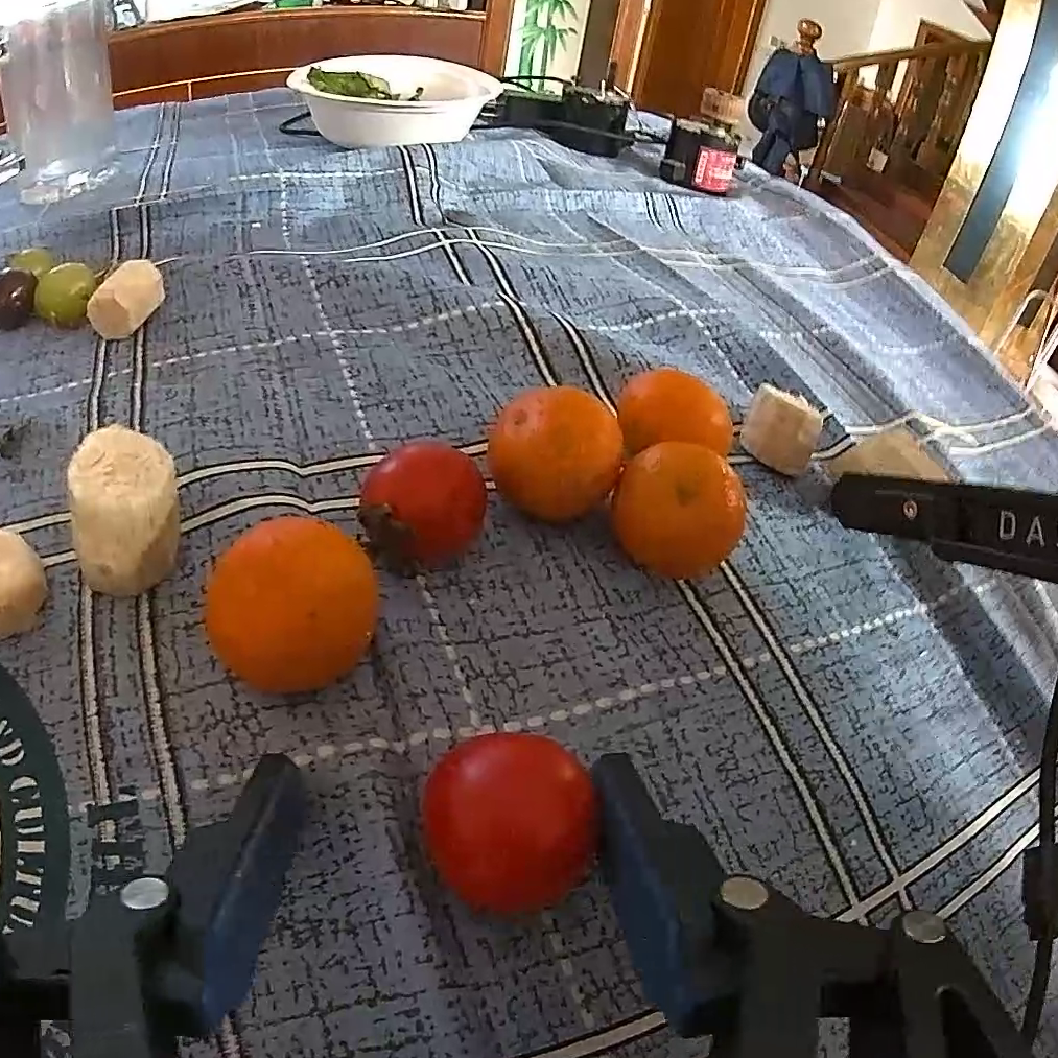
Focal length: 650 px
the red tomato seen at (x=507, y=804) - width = 2.9cm
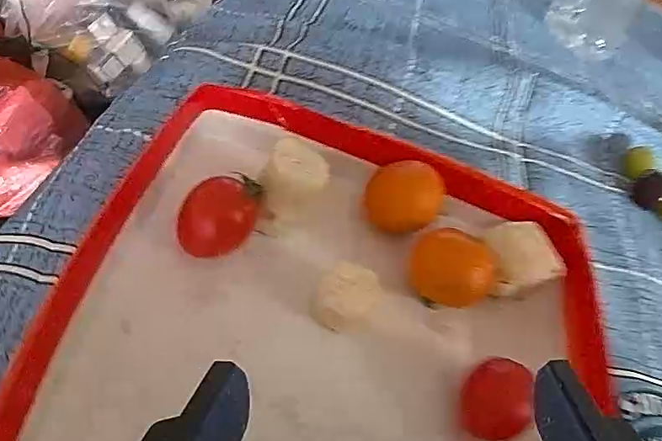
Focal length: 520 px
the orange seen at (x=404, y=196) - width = 3.5cm
